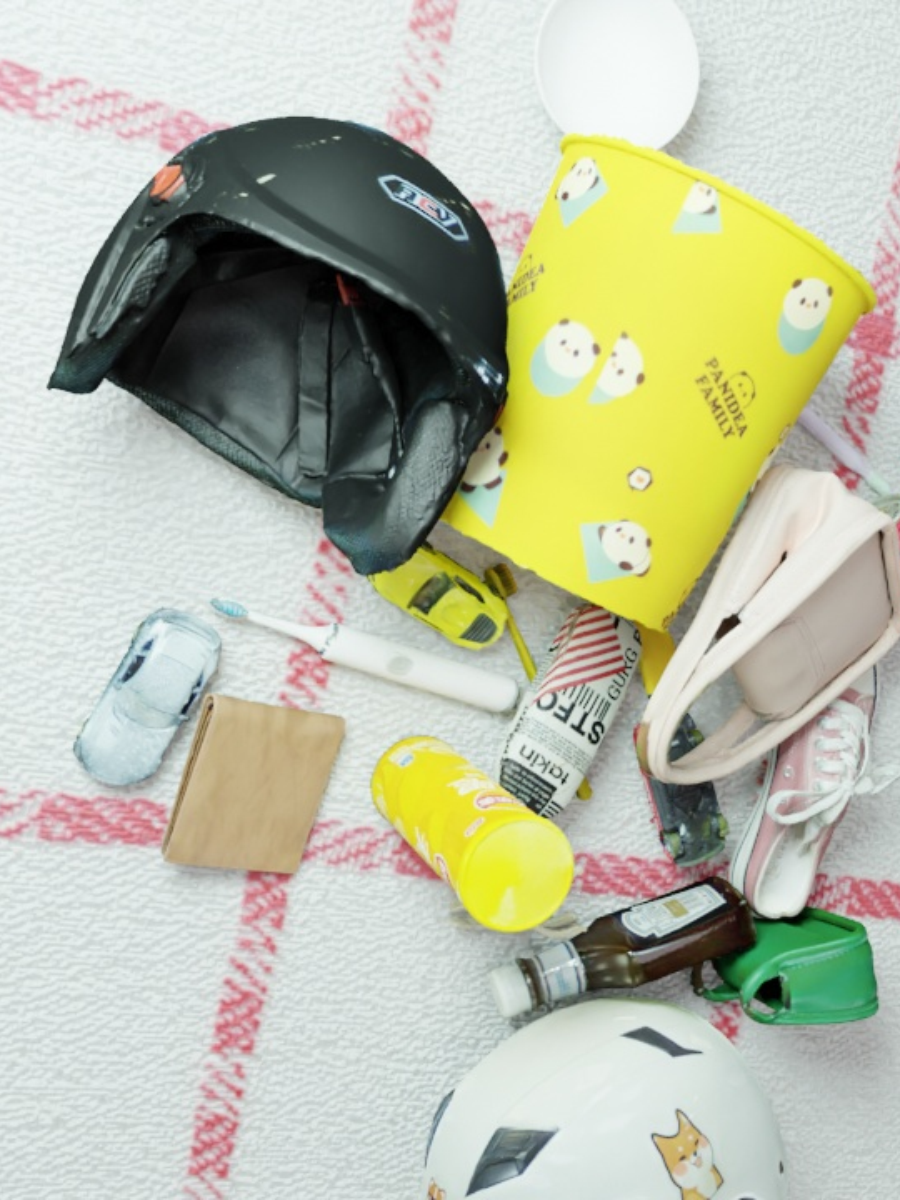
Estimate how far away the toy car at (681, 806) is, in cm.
114.7
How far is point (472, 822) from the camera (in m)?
0.953
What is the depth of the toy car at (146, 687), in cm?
98.1
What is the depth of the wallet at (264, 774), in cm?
101.5
